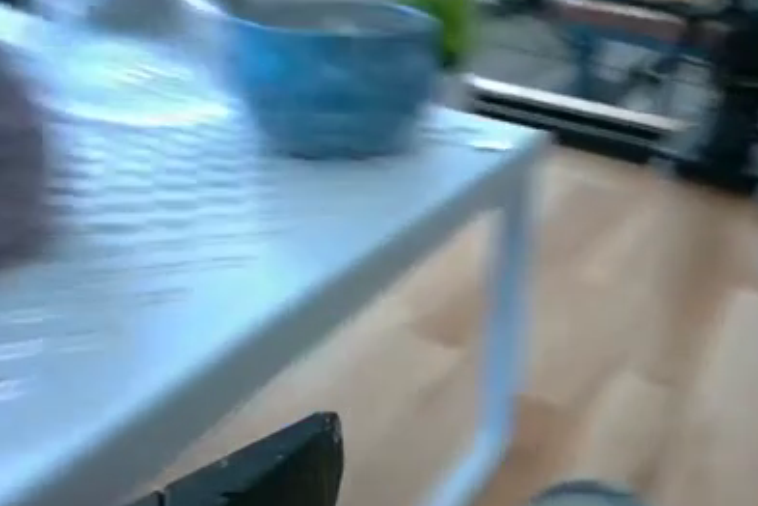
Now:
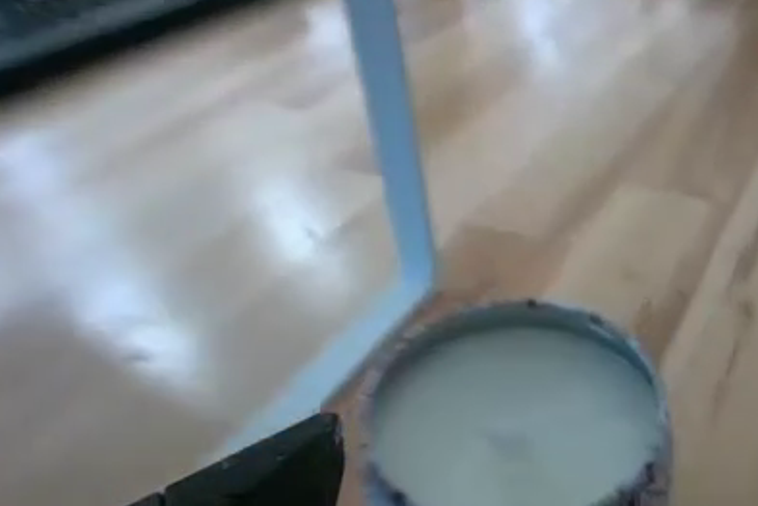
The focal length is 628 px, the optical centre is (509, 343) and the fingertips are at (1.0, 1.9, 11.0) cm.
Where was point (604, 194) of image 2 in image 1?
[607, 374]
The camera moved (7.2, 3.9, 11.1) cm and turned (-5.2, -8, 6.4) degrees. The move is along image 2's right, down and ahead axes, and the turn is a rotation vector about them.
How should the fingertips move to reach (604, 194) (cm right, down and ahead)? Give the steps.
Same point in image 1: (607, 374)
Lens distortion: small
With the camera's turn undone = (607, 374) rotated by (5.2, 8, -6.4) degrees = (699, 301)
Parallax in y = 301 - 194 = 107 px
Pixels from centre = 301 - 343 = -42 px
Depth = (focal length * move down - pixels from centre * move ahead) / parallax = (628 * 3.9 - (-42) * 11.1) / 107 = (2449.2 - (-466.2)) / 107 = 2915.4 / 107 = 27.2 cm
Right of the camera = (x - centre x) * depth / focal length = (604 - 509) * 27.2 / 628 = 4.1 cm
Down from the camera = (y - centre y) * depth / focal length = (194 - 343) * 27.2 / 628 = -6.5 cm
From the fingertips = (right, down, depth) - fingertips = (4.1, -6.5, 27.2) - (1.0, 1.9, 11.0) = (3.1, -8.4, 16.2) cm
Between the fingers? no
